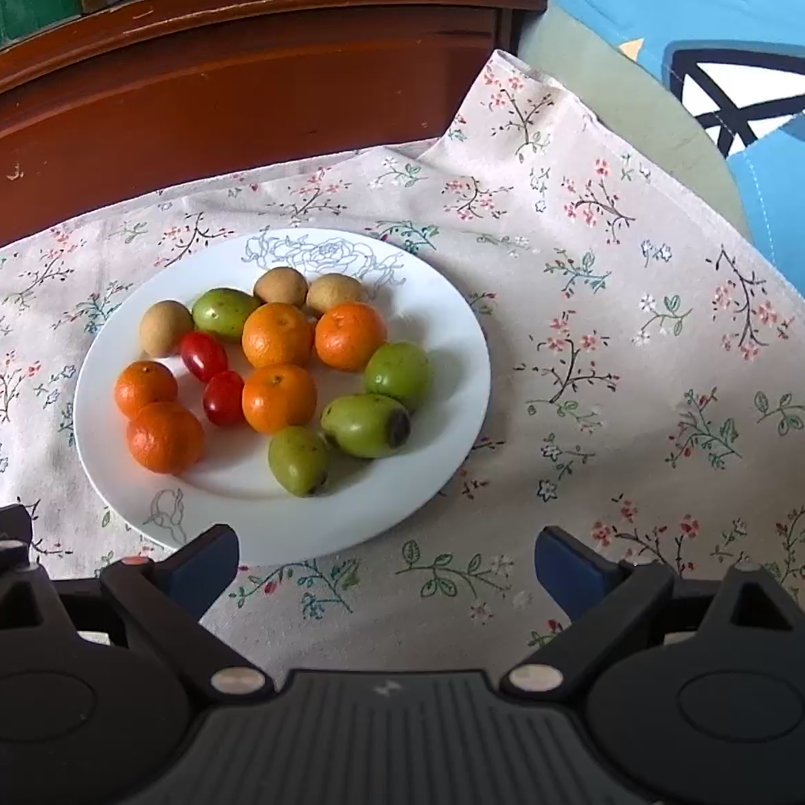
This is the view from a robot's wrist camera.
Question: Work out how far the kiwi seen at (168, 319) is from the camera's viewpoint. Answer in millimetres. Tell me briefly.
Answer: Along the camera's viewing axis, the kiwi seen at (168, 319) is 231 millimeters out.

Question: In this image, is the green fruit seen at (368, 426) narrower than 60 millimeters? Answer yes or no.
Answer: Yes

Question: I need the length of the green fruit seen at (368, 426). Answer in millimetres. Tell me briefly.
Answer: The longest side of the green fruit seen at (368, 426) is approximately 35 millimeters.

